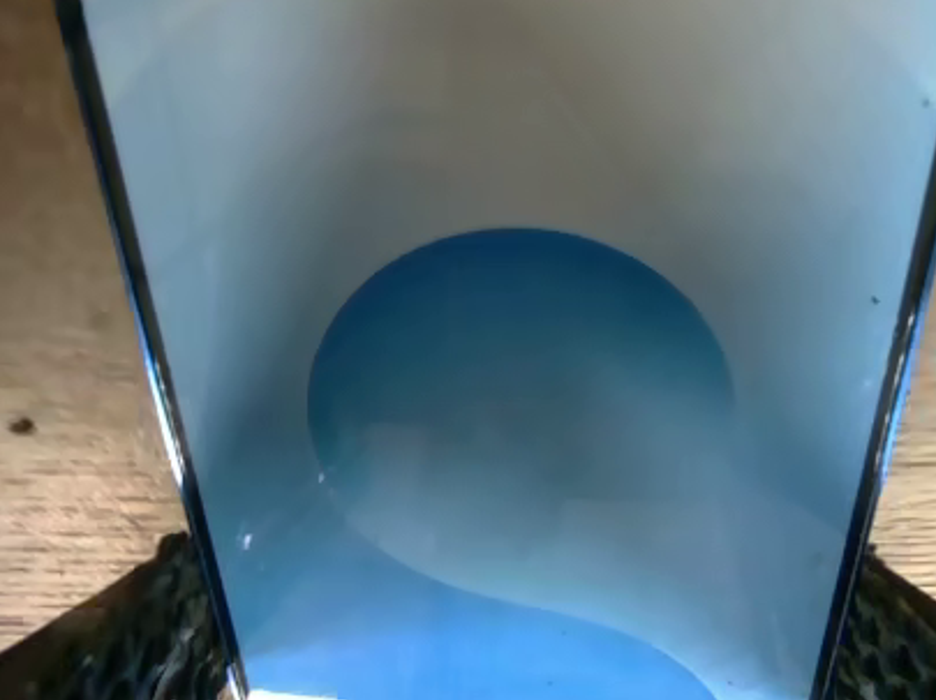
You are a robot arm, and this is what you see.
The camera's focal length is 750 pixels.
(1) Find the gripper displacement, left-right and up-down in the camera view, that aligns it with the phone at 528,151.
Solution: left: 0.0 inches / up: 2.2 inches
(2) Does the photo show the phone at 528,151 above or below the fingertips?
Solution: above
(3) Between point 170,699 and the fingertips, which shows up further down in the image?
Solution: point 170,699
